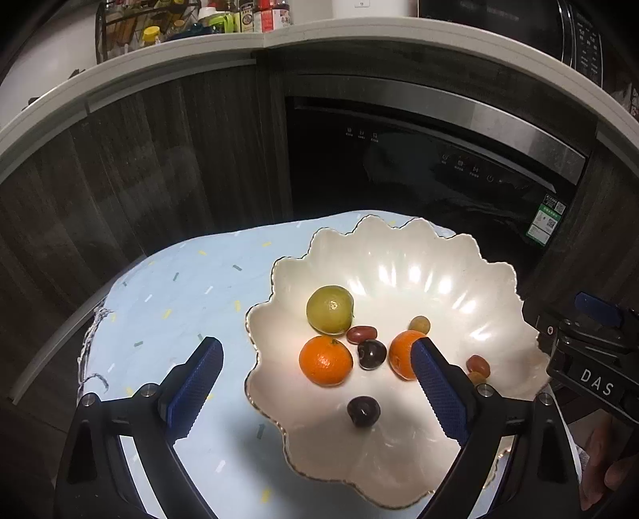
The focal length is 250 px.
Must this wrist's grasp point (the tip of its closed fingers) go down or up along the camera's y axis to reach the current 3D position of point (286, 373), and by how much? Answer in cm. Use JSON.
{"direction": "down", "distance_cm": 5.2}

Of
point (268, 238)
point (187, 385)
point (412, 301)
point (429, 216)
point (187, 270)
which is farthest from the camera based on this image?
point (429, 216)

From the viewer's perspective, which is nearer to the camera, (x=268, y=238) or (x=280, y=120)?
(x=268, y=238)

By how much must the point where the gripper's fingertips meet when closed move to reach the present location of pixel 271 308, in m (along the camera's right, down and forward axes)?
(-0.038, -0.002, 0.084)

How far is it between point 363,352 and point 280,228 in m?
0.241

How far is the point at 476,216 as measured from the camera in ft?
1.151

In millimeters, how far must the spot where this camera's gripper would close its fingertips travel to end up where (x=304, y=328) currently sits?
111

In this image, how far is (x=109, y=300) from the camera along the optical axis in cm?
27.4

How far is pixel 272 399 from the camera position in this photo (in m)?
0.160

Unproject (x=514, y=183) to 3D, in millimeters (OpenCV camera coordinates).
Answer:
(312, -137, 265)

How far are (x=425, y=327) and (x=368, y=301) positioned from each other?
0.242ft

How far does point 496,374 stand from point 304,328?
0.684 feet

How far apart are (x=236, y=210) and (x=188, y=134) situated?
23.7 centimetres

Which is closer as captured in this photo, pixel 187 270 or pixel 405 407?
pixel 405 407

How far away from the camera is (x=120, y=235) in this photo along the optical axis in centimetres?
35.7

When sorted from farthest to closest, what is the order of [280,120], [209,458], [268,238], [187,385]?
[280,120] > [268,238] > [209,458] > [187,385]

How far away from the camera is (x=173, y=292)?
0.293 meters

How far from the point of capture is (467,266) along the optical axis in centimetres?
24.6

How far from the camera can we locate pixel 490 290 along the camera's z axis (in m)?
0.224

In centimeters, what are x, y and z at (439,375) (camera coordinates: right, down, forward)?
(4.7, 3.9, 7.7)

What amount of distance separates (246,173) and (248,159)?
0.037m

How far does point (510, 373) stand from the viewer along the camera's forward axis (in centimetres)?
16.8

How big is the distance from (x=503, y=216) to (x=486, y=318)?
0.208 metres

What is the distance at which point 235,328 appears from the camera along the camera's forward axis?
260 millimetres

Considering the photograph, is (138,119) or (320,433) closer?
(320,433)

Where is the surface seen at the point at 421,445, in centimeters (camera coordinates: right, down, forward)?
(9.2, 15.0, 15.7)

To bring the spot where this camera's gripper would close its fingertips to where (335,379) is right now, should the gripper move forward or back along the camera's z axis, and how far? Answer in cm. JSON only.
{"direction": "forward", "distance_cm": 5.6}
